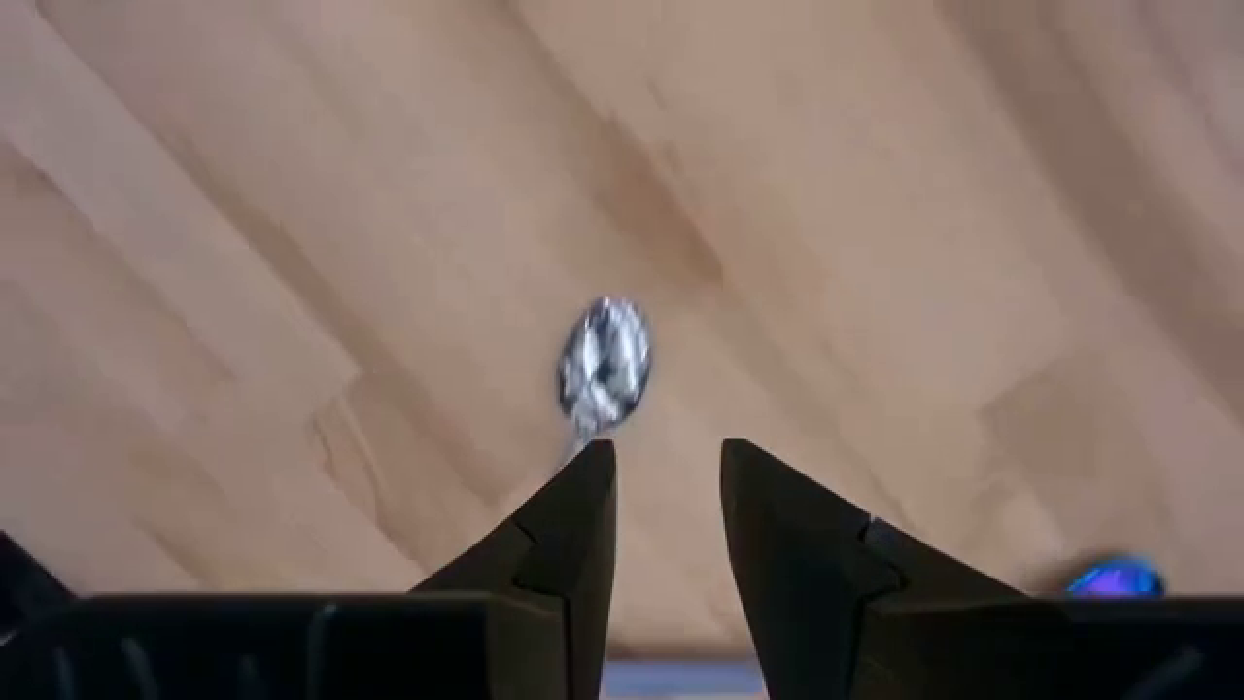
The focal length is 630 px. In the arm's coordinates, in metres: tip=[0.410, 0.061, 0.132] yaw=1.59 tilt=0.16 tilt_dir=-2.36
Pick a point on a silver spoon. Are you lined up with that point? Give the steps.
Silver spoon: at (607, 356)
Going straight down, the gripper lands at: (681, 312)
Gap right in the picture ≈ -0.028 m
Gap up in the picture ≈ -0.017 m
Picture right, in the arm's axes = (cos(yaw), sin(yaw)) = (cos(1.59), sin(1.59)) = (-0.019, 1.000)
Picture up, in the arm's axes = (-sin(yaw), cos(yaw)) = (-1.000, -0.019)
Move = gap right · picture right + gap up · picture up = -0.028 · (-0.019, 1.000) + (-0.017) · (-1.000, -0.019) = (0.018, -0.028) m
Goal = tip + move = (0.410, 0.061) + (0.018, -0.028) = (0.428, 0.033) m
Distance to move = √(0.018² + (-0.028)²) = 0.033 m
Lined up (within 0.02 m)? 0.033 ≥ 0.02, so no
